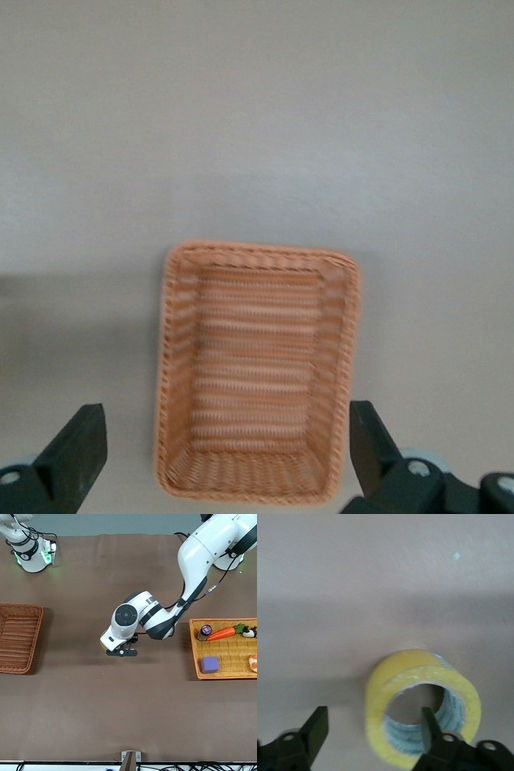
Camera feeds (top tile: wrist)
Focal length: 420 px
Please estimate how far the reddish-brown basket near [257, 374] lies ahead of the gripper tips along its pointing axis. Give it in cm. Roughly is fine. 39 cm.
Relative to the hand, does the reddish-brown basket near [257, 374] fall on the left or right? Right.
